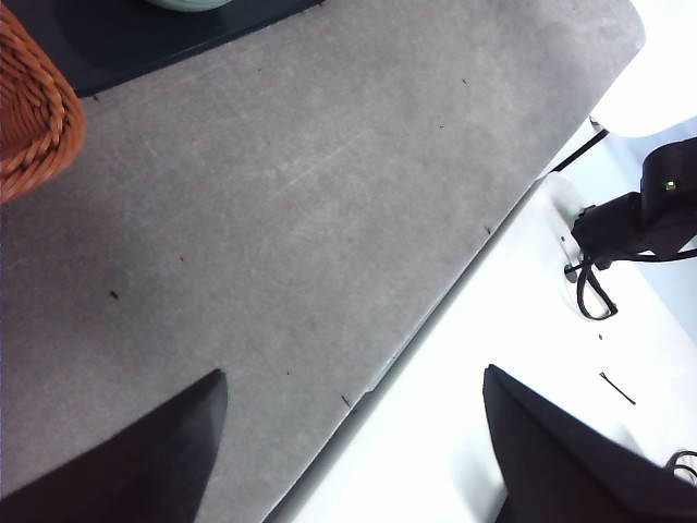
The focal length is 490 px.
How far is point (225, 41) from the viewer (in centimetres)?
36.5

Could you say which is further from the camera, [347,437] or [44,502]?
[347,437]

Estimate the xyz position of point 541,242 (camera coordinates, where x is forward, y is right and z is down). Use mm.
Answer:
(498, 186, -20)

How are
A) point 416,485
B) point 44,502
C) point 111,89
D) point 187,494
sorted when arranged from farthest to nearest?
point 416,485
point 111,89
point 187,494
point 44,502

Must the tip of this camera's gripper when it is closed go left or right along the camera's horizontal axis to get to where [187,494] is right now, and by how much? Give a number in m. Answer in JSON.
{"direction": "left", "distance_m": 0.035}

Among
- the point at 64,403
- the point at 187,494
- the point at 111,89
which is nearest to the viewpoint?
the point at 187,494

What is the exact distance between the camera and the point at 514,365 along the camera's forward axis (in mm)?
429

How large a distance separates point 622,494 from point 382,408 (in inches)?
11.33

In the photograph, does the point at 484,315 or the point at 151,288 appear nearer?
the point at 151,288

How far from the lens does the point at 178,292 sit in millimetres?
296

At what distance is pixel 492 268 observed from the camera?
450 mm

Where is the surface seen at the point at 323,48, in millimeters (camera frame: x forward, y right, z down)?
(416, -28, -179)

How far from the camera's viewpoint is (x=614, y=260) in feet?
1.664

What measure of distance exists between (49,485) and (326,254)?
288 mm

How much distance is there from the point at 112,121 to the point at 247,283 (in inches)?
5.04

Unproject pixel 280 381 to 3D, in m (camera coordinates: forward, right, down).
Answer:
(0.313, -0.048, 0.076)

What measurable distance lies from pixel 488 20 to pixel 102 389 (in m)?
0.540

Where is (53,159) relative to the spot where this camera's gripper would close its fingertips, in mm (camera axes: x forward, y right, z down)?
(100, -137, -76)

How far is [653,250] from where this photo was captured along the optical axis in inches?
18.08

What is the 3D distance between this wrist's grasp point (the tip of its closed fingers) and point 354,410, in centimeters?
22.7

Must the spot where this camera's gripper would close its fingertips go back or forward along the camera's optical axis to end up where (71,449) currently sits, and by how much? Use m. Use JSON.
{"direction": "forward", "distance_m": 0.123}

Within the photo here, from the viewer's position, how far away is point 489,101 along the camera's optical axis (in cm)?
52.3

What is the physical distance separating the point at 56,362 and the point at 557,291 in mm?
422

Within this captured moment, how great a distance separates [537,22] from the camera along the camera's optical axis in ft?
2.053

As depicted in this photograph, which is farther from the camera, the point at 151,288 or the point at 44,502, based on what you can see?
the point at 151,288

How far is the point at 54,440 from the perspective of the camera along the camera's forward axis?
0.244 m

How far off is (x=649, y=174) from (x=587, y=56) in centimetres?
29.9
